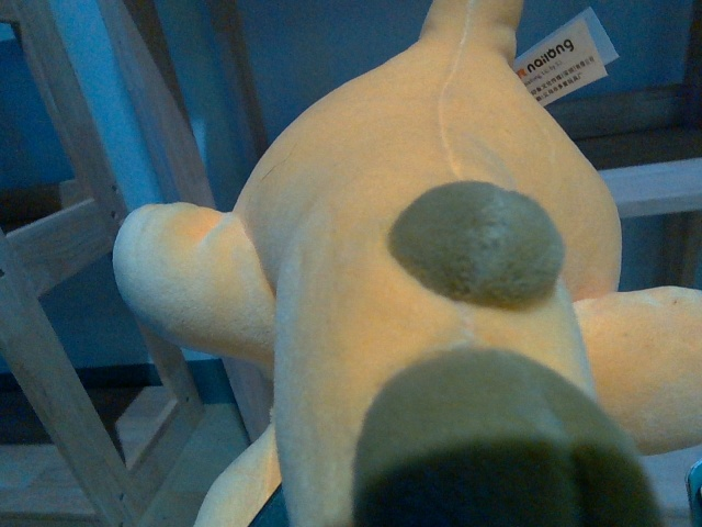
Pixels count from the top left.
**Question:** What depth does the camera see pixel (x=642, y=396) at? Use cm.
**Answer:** Around 10.4 cm

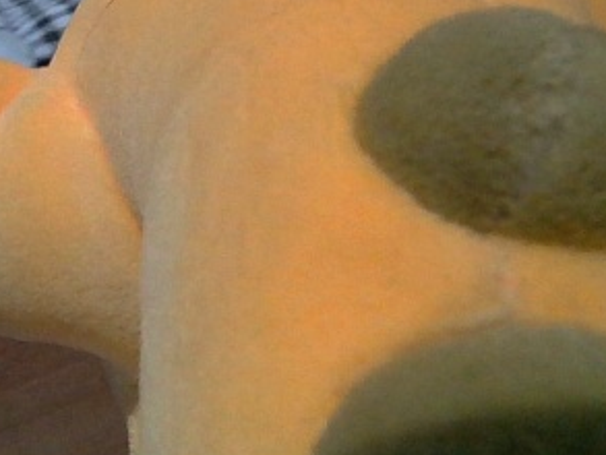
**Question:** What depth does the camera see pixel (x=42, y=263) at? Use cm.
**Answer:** Around 11.4 cm

